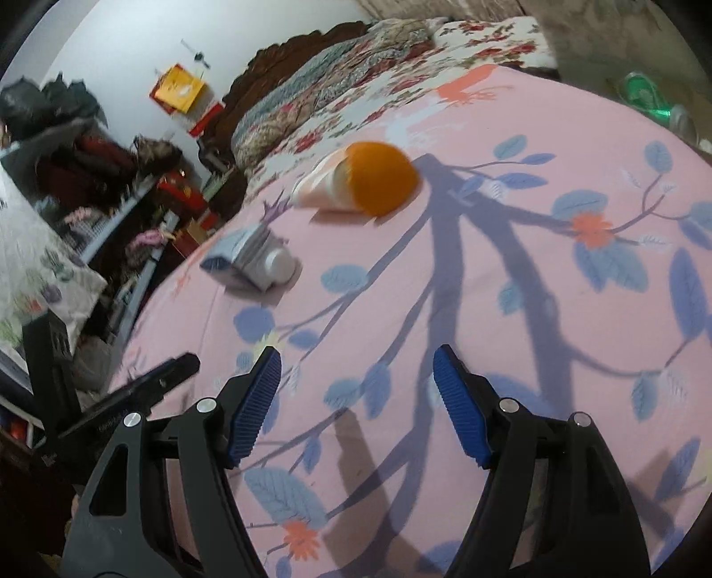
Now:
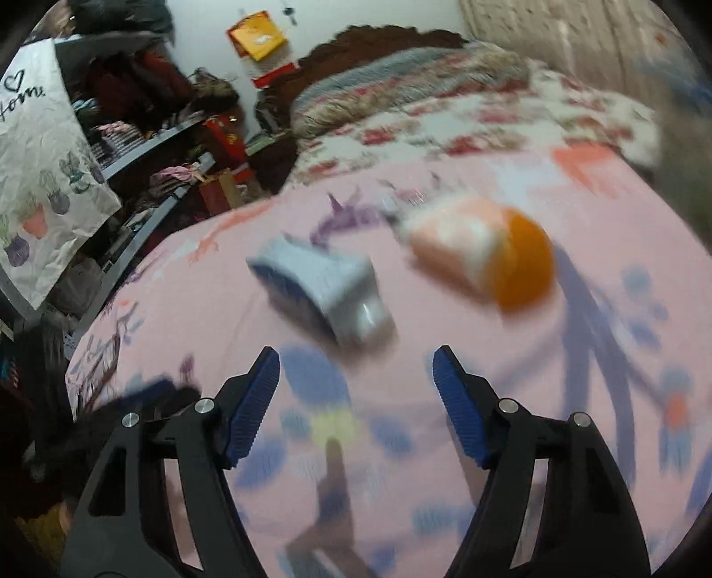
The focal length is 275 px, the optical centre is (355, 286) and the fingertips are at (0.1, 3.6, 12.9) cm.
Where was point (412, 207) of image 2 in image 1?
[304, 178]
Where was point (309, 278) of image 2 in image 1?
[229, 251]
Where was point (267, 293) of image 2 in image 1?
[223, 285]
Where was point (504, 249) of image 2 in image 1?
[347, 170]
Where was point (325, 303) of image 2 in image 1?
[238, 261]
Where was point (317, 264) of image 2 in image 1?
[234, 239]
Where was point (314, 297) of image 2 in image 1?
[232, 261]
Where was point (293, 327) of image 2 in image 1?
[240, 299]
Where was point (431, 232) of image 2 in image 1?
[308, 188]
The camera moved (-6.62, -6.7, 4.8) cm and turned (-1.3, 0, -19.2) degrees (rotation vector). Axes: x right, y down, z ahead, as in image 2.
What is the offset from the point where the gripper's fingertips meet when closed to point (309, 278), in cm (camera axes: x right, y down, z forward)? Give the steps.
Same point in image 1: (229, 251)
Lens distortion: too large to triangulate
Depth ~ 17.5 cm
Right of the camera = (x - centre x) * depth / focal length = (309 - 355) * 17.5 / 275 = -2.9 cm
Down from the camera = (y - centre y) * depth / focal length = (278 - 286) * 17.5 / 275 = -0.5 cm
Offset = (right, down, depth) - fingertips = (-2.9, -0.5, 17.5) - (0.1, 3.6, 12.9) = (-3.0, -4.1, 4.6) cm
If I closed now, would that point be between the fingertips? no
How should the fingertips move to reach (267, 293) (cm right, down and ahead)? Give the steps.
Same point in image 1: (223, 285)
Lens distortion: too large to triangulate
Depth ~ 27.0 cm
Right of the camera ~ -9.0 cm
Down from the camera ~ 0.7 cm
Offset = (right, down, depth) - fingertips = (-9.0, 0.7, 27.0) - (0.1, 3.6, 12.9) = (-9.1, -2.9, 14.1) cm
If I closed now, would that point be between the fingertips? no
